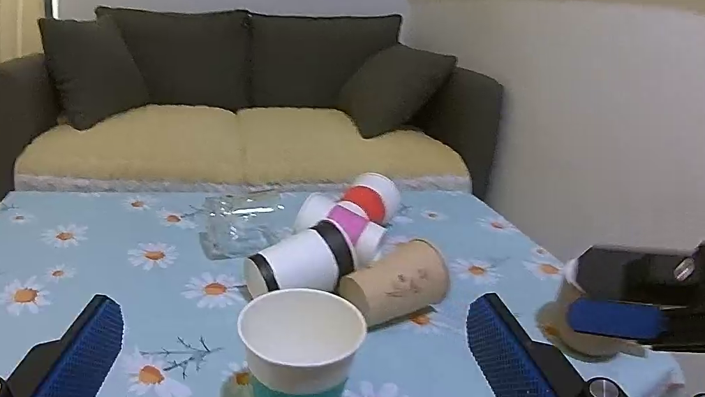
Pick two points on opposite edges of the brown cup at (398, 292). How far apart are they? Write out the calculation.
Actual span ~ 5.6 cm
Opposite edges: (381, 258), (409, 313)
Apparent span = sqrt((409 - 381)**2 + (313 - 258)**2) = 62 px
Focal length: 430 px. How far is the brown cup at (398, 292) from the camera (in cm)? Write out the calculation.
Depth = focal length * actual span / apparent span = 430 * 5.6 / 62 = 38.8 cm
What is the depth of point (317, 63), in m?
1.40
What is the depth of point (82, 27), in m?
1.03
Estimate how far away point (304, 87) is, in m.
1.42
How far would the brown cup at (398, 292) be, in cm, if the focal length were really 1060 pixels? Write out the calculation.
Depth = focal length * actual span / apparent span = 1060 * 5.6 / 62 = 95.7 cm
